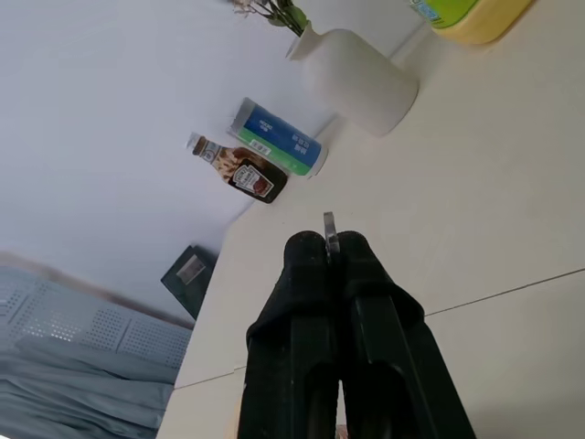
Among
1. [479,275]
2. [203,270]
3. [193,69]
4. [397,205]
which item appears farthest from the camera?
[203,270]

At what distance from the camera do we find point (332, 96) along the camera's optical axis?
0.394m

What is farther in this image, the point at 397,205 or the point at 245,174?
the point at 245,174

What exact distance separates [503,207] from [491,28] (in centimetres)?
17.5

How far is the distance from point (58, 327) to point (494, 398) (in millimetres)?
1576

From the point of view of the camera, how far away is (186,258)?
1080 mm

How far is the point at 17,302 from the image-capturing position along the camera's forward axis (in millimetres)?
1346

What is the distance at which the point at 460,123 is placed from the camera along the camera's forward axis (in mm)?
310

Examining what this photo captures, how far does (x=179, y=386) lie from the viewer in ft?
2.177

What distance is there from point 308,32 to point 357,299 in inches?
14.66

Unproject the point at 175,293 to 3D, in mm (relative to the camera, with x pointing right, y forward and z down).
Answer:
(-389, 1258, 259)

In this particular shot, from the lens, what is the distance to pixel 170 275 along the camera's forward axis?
1.193m

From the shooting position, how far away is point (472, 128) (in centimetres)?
29.4

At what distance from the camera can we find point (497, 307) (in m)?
0.203

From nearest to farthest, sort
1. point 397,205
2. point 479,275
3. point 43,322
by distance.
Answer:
point 479,275, point 397,205, point 43,322

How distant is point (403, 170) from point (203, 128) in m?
0.461

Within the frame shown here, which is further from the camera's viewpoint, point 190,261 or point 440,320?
point 190,261

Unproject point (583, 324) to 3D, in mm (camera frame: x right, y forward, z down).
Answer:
(136, 164, 48)

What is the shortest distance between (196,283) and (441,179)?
3.196ft

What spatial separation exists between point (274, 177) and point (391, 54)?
0.280m

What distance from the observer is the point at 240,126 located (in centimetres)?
51.8

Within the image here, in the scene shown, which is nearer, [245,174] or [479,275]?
[479,275]

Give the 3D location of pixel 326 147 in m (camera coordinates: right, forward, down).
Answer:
(0.062, 0.563, -0.112)
